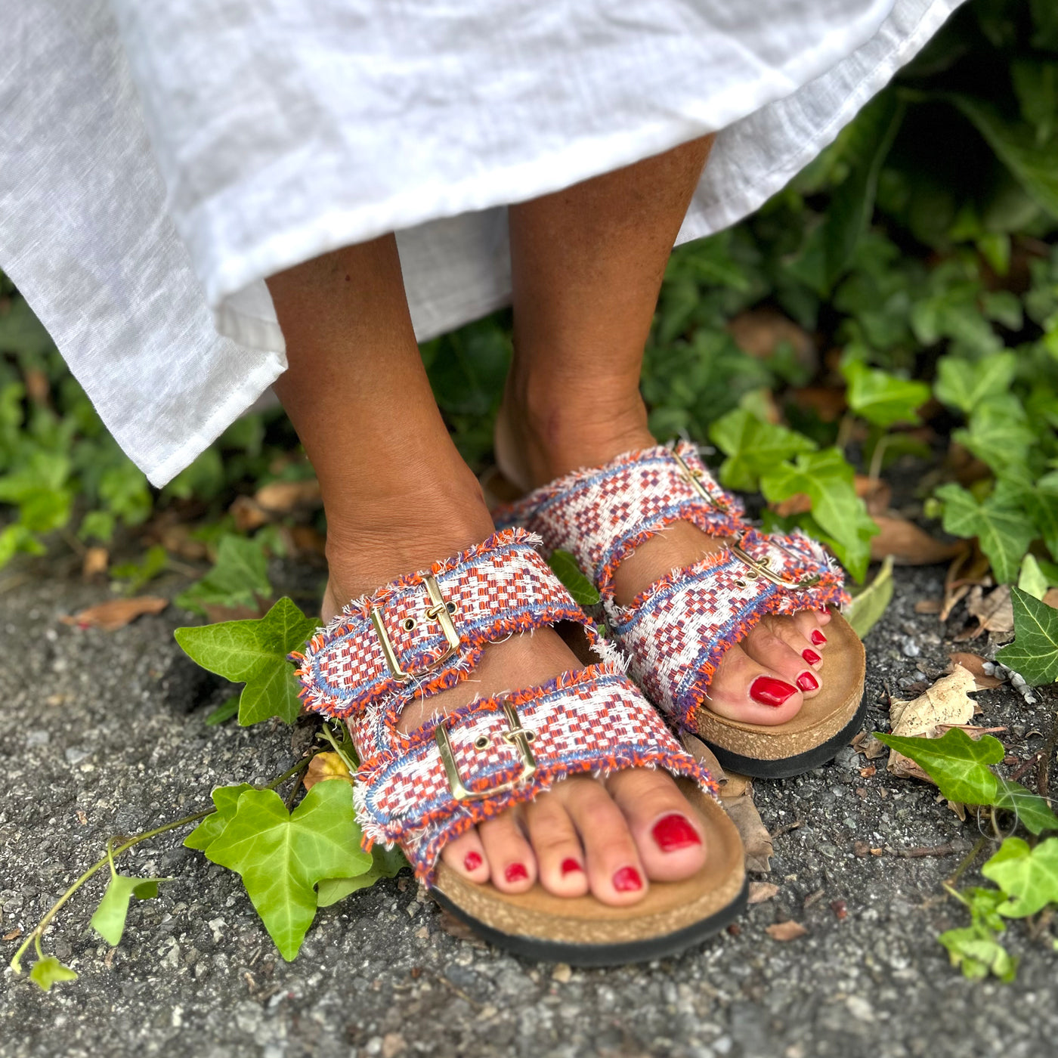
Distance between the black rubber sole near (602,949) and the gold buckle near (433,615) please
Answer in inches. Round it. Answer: The distance is about 5 inches.
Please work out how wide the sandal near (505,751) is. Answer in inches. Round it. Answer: Approximately 4 inches.
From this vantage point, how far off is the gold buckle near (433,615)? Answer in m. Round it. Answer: The depth is 0.47 meters.
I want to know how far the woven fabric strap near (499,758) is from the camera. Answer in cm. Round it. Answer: About 44 centimeters from the camera.
